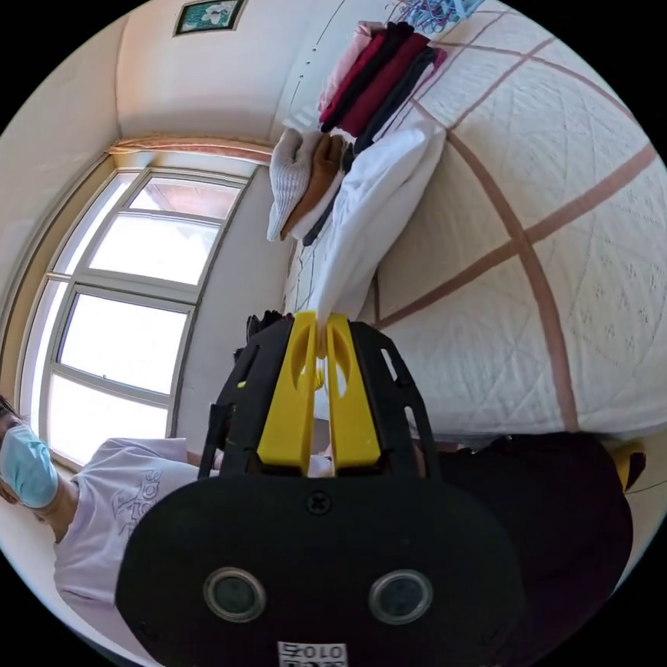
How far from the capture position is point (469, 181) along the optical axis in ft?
0.504

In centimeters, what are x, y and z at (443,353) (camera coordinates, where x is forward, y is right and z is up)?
(17.6, 9.7, -1.7)

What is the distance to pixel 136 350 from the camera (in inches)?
41.24

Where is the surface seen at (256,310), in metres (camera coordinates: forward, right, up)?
(1.270, -0.474, 0.148)

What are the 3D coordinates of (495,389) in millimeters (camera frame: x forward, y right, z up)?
(132, 122, -40)

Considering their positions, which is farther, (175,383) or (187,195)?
(187,195)

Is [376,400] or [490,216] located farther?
[490,216]

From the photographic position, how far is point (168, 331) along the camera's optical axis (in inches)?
46.22

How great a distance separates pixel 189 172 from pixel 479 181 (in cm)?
252.4

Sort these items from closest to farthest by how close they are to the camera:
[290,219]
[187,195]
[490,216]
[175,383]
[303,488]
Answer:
[303,488], [490,216], [290,219], [175,383], [187,195]

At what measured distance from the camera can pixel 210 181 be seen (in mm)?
1589

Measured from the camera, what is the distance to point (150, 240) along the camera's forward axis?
123.6 centimetres

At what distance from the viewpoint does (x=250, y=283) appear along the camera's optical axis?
4.251ft

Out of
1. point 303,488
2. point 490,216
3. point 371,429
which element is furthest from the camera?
point 490,216

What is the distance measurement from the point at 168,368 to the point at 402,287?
1.464 m

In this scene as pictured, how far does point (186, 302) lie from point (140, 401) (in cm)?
71.4

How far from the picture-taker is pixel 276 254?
139.2 cm

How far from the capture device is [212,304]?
1.196 meters

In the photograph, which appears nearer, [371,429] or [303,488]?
[303,488]

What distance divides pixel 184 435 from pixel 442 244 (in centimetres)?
144.9

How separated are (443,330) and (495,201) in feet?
0.402

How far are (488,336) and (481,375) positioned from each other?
0.031m

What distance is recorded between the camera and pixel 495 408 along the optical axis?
5.21 inches
